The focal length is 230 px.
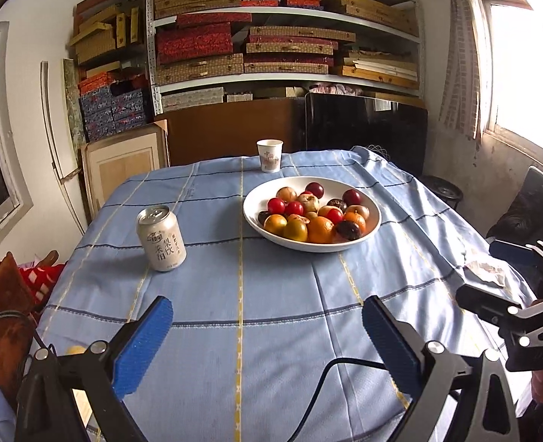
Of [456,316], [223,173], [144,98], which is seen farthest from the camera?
[144,98]

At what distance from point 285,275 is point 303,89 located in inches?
57.50

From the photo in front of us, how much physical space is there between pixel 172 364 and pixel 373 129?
158.2 centimetres

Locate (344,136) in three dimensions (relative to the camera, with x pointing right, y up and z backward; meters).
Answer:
(0.462, 0.536, -1.362)

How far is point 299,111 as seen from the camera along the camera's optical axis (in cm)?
134.6

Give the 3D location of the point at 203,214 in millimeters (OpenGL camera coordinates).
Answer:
(-141, 13, -471)

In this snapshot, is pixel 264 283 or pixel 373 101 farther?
pixel 373 101

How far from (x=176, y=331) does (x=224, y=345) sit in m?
0.066

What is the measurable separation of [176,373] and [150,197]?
1.549ft

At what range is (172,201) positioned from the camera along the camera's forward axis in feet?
1.729

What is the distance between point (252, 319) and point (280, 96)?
1431 millimetres

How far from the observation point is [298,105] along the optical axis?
132.9 cm

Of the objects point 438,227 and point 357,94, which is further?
point 357,94

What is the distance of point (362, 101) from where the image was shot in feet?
4.131

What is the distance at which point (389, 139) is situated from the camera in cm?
139.4

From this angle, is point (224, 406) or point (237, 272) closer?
point (224, 406)

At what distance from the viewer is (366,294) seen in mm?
291

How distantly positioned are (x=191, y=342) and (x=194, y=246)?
185mm

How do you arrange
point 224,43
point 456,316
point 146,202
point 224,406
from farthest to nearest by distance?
point 224,43
point 146,202
point 456,316
point 224,406

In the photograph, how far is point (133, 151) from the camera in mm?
1227

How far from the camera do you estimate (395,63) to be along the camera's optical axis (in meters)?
1.219

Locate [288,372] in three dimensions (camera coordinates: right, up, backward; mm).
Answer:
(19, -155, -204)

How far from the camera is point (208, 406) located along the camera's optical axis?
0.549 feet
